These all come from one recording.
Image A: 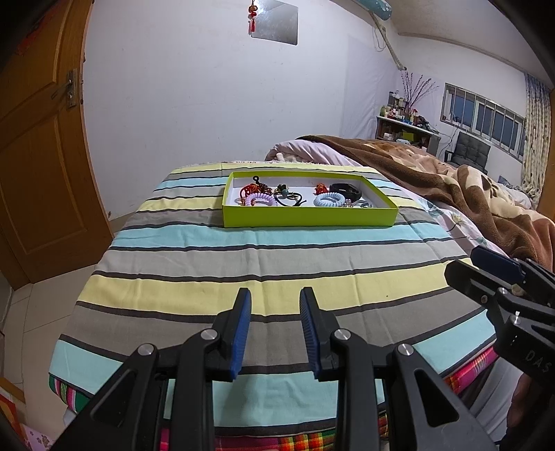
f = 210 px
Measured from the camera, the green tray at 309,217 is 300 millimeters away.
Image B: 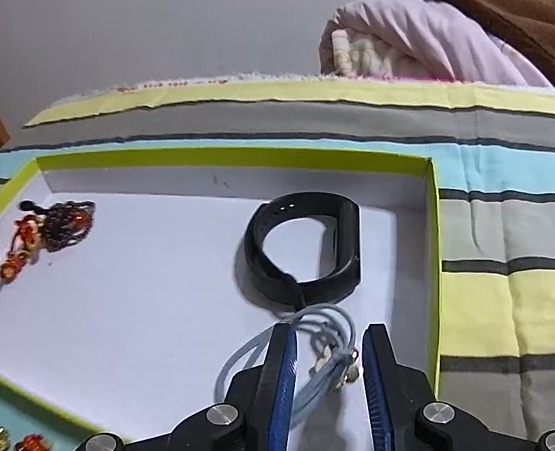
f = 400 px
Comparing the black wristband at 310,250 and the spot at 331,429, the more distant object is the black wristband at 310,250.
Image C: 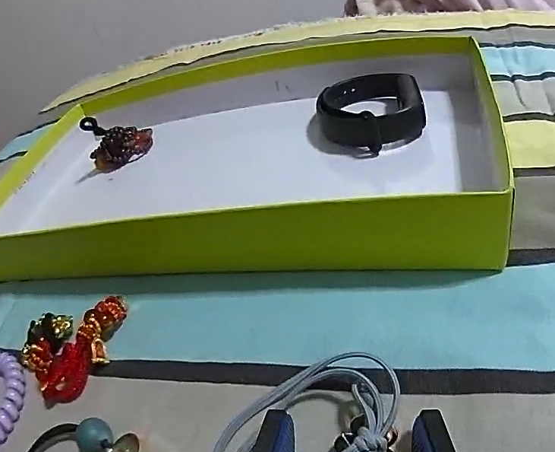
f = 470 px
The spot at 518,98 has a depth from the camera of 231 millimeters.
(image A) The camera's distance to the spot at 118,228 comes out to 1132 millimeters.
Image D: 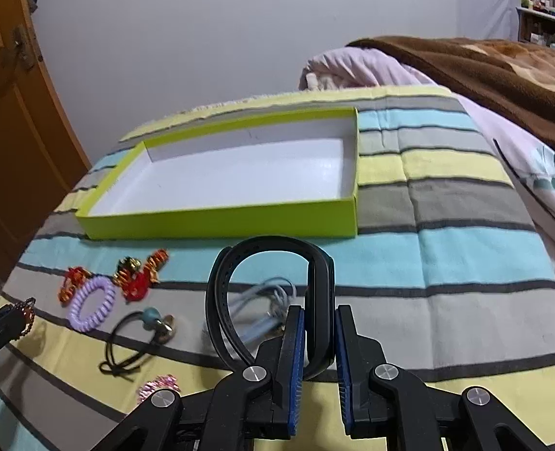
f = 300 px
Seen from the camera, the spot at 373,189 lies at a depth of 231 millimeters.
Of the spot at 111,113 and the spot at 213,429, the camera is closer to the spot at 213,429.
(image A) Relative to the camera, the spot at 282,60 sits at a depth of 1148 millimeters.
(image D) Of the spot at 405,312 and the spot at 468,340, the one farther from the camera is the spot at 405,312.
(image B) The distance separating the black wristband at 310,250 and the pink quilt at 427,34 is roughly 401 millimeters.
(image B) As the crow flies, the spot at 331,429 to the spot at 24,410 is 146 millimeters.
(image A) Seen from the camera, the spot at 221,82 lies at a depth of 1056 millimeters.
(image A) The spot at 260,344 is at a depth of 162 millimeters.
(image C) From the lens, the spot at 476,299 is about 142 millimeters away.
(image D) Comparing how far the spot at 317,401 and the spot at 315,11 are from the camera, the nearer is the spot at 317,401.
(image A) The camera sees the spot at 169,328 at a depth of 165 millimeters.
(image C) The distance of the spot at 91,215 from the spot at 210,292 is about 114 millimeters.
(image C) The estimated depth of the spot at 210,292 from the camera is 178 millimeters.
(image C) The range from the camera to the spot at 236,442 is 128 millimeters.
